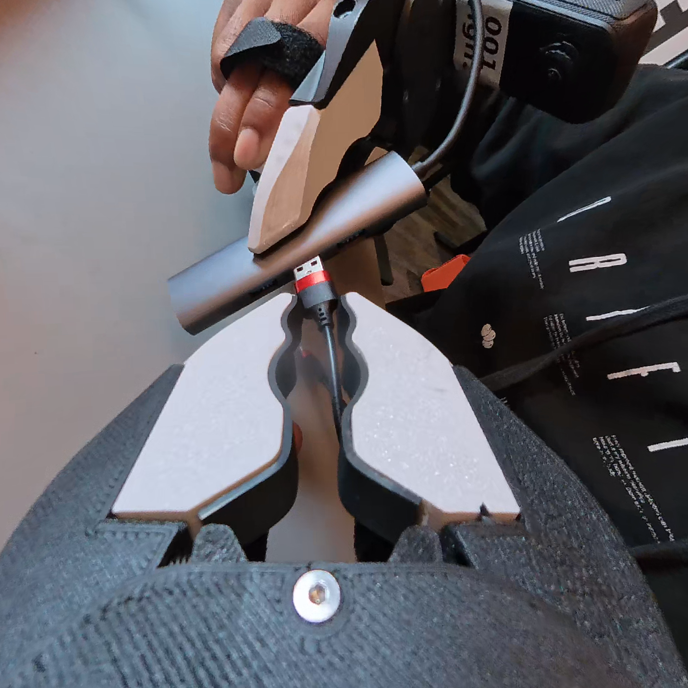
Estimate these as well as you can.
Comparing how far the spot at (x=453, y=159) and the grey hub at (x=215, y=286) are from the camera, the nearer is the grey hub at (x=215, y=286).
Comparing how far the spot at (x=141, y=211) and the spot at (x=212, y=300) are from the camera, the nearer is the spot at (x=212, y=300).
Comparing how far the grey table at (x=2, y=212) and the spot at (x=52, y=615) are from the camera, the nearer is the spot at (x=52, y=615).
